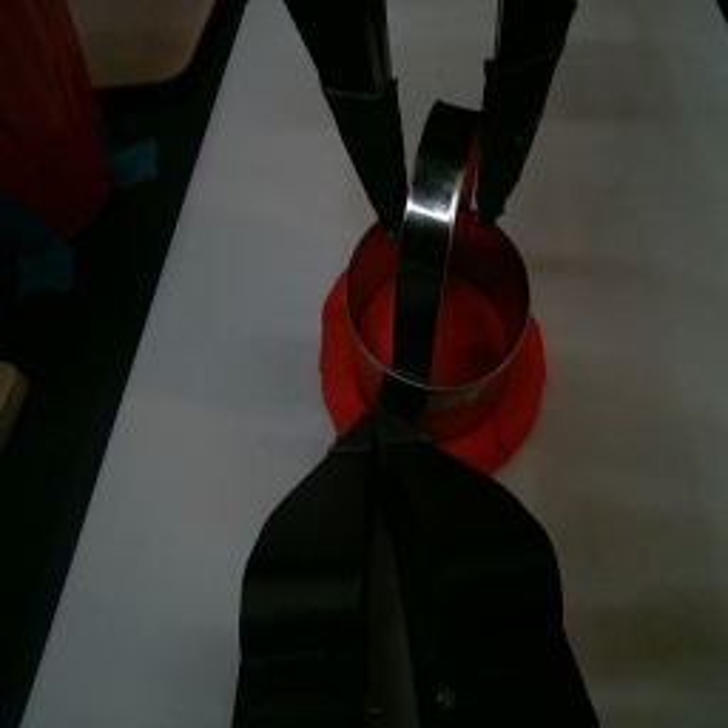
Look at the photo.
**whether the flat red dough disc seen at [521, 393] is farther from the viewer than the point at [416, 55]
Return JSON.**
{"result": false}

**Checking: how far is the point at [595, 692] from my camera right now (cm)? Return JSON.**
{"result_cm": 11.9}

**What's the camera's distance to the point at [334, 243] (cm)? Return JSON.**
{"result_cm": 18.5}

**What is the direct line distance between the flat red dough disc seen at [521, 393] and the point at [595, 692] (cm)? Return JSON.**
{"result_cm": 6.5}

